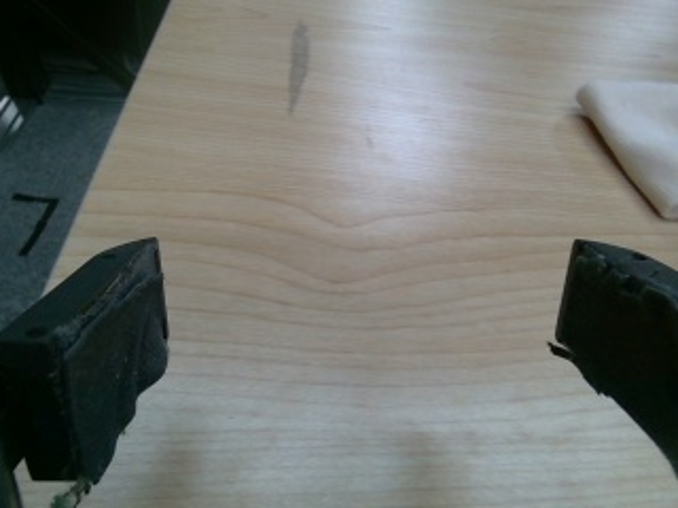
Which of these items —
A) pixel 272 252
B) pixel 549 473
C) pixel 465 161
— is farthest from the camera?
pixel 465 161

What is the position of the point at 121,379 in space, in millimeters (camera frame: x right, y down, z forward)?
(-37, 21, 76)

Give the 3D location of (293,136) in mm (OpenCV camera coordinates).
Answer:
(-20, -50, 195)

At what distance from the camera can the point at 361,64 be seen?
0.240 m

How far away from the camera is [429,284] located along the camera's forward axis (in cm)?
15.6

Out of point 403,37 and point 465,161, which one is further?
point 403,37

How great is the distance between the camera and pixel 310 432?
0.119 meters

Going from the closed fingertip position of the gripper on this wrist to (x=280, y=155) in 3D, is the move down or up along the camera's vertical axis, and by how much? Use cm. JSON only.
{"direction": "up", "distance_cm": 4.7}

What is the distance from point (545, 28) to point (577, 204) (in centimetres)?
16.8

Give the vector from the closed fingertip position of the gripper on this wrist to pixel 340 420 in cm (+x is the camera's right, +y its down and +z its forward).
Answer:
(-0.4, 3.7, 0.9)

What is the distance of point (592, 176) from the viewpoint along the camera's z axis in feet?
0.683

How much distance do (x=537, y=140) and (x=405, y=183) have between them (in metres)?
0.077

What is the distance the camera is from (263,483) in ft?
0.361

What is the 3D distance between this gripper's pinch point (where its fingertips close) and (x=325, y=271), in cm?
4.0

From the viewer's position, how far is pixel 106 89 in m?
1.223

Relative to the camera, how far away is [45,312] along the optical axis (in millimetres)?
65

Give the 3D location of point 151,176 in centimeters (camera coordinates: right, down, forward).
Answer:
(-7.0, -2.9, 16.8)

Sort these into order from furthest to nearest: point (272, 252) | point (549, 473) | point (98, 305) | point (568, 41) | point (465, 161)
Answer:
point (568, 41) > point (465, 161) > point (272, 252) > point (549, 473) > point (98, 305)

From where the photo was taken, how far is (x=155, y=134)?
18.2cm

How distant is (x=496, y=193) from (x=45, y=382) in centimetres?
17.2

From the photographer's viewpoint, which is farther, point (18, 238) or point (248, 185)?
point (18, 238)

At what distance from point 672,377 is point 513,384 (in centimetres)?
6.7

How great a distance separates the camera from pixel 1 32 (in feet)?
3.293

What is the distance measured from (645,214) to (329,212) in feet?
0.439

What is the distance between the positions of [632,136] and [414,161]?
0.102m

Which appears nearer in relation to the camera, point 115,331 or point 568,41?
point 115,331

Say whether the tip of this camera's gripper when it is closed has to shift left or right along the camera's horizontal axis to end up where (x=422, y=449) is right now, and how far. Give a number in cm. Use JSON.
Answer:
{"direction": "right", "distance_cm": 1.8}
